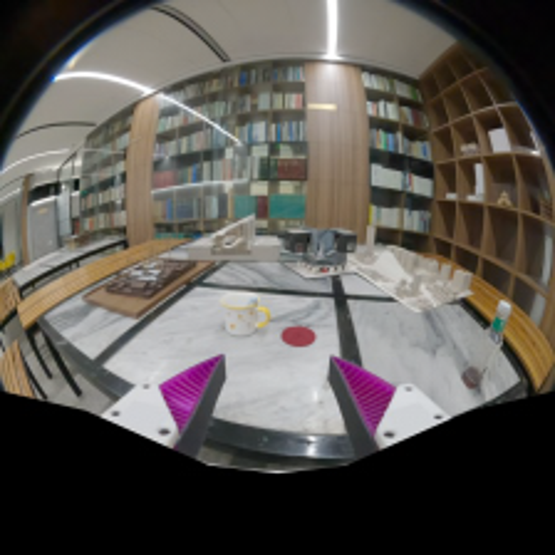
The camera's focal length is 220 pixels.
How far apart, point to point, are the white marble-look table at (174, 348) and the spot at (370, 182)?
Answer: 257.1 cm
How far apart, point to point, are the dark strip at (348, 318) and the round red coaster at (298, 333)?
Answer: 17.6 cm
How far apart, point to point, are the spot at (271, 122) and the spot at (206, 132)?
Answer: 86.3 cm
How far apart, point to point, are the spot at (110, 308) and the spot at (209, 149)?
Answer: 252.9 cm
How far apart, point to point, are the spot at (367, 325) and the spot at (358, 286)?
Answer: 32.0 cm
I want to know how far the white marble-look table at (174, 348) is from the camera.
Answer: 47.4 cm
